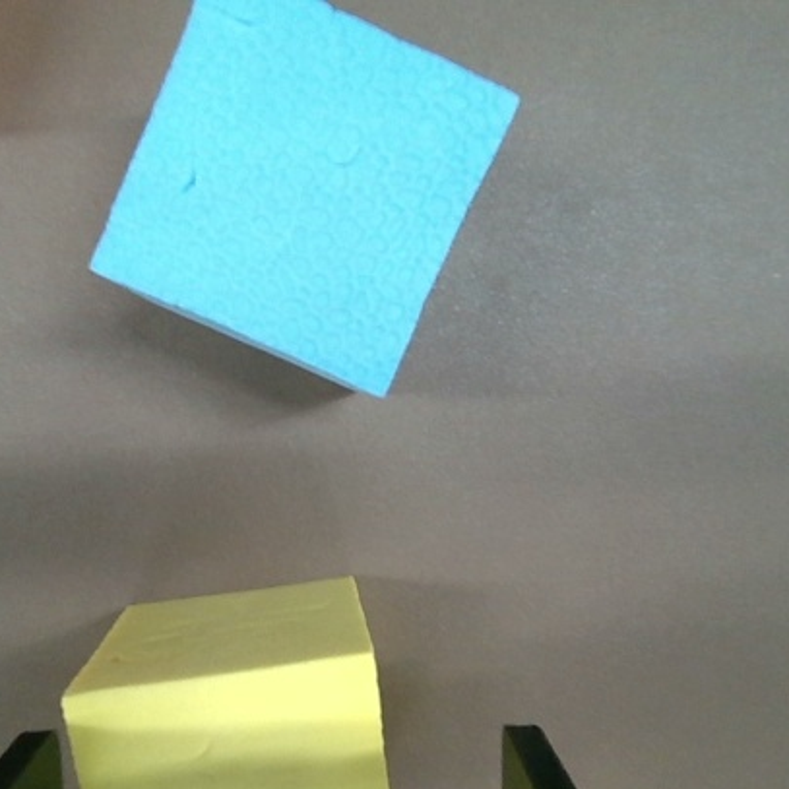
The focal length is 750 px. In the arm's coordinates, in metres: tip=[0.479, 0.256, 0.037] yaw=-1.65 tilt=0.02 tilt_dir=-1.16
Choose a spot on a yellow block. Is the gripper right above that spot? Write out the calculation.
Yellow block: pixel (235, 778)
Going straight down, the gripper lands at: (282, 741)
Error right in the image ~ -0.008 m
Error up in the image ~ 0.002 m
Image right, in the arm's axes = (cos(yaw), sin(yaw)) = (cos(-1.65), sin(-1.65)) = (-0.079, -0.997)
Image up, in the arm's axes = (-sin(yaw), cos(yaw)) = (0.997, -0.079)
Move = error right * image right + error up * image up = -0.008 * (-0.079, -0.997) + 0.002 * (0.997, -0.079) = (0.003, 0.008) m
New position = tip + move = (0.479, 0.256) + (0.003, 0.008) = (0.482, 0.264) m
Length of the move = sqrt(0.003**2 + 0.008**2) = 0.009 m
Lined up (within 0.02 m)? 0.009 < 0.02, so yes
